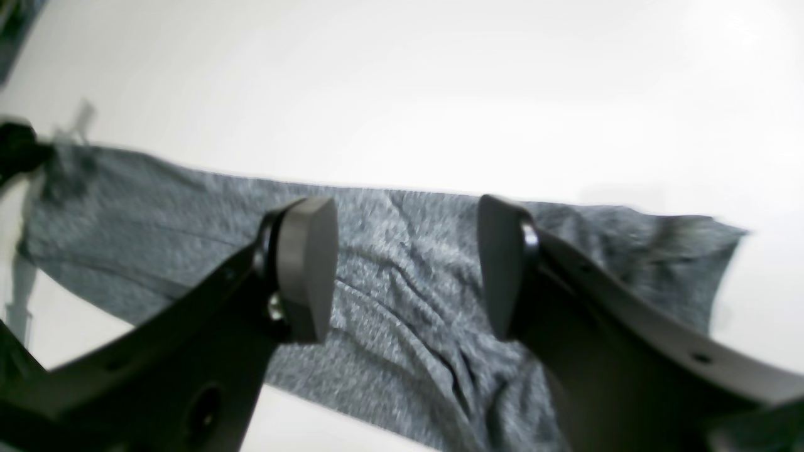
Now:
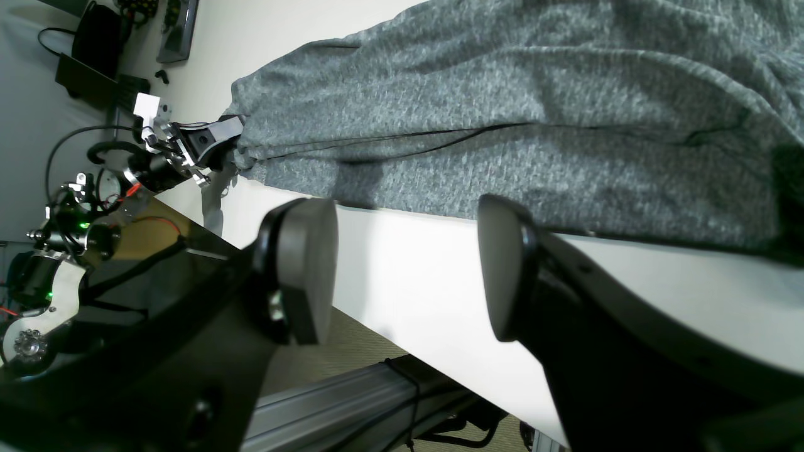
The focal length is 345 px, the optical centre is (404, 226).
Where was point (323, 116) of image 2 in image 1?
[153, 247]
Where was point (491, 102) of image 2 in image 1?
hidden
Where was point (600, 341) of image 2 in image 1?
on the gripper
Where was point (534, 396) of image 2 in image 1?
out of view
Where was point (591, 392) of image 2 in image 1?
on the gripper
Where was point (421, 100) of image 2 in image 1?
hidden
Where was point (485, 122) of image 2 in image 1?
hidden
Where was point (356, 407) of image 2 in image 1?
out of view
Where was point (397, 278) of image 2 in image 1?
hidden
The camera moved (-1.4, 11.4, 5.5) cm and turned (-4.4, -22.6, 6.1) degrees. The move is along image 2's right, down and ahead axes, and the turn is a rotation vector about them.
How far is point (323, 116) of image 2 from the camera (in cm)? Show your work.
Match in image 1: (153, 247)
Lens distortion: small
Corrected for the turn = (153, 247) rotated by (4.4, 22.6, -6.1) degrees = (323, 234)
Shift in y = 234 - 116 = 118 px
Pixels from centre = 234 - 226 = 8 px
Depth = (focal length * move down - pixels from centre * move ahead) / shift = (345 * 11.4 - 8 * 5.5) / 118 = (3933 - 44) / 118 = 3889 / 118 = 33.0 cm
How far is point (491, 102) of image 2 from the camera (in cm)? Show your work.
Match in image 1: hidden, so can't triangulate
Depth by eye: about 21.1 cm
